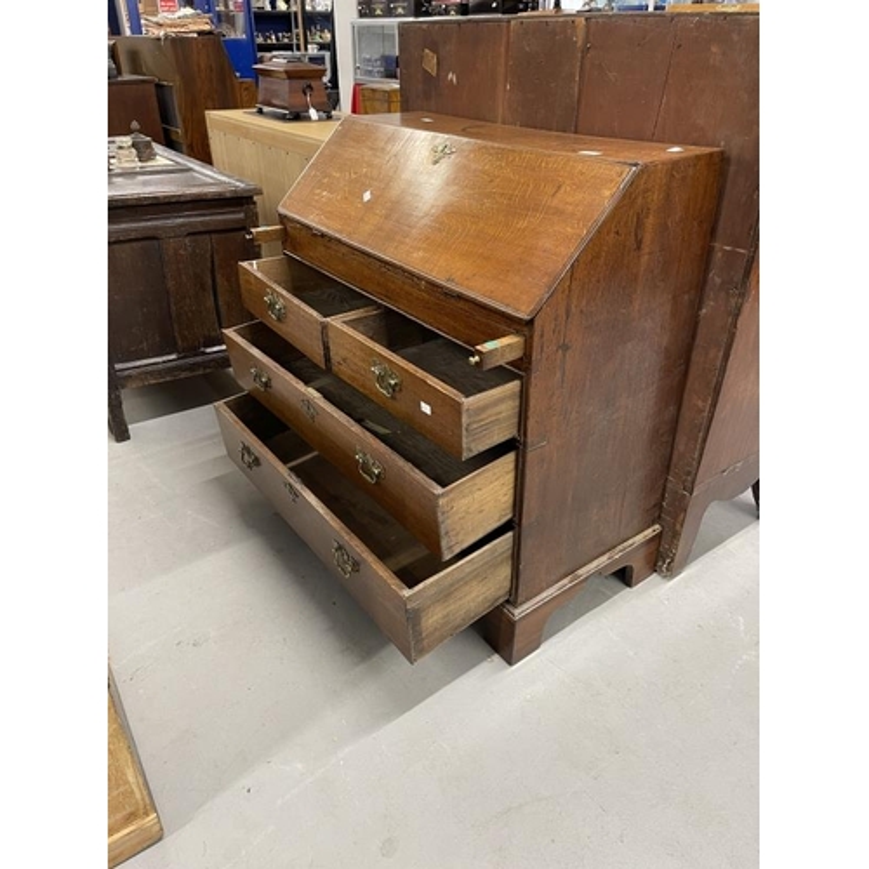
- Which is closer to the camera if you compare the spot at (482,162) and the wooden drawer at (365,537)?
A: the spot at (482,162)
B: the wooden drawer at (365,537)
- A
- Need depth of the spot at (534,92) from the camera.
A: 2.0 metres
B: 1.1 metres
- A
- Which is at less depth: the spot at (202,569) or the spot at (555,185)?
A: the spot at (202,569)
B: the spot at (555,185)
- B
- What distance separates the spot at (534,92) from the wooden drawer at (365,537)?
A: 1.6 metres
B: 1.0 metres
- B
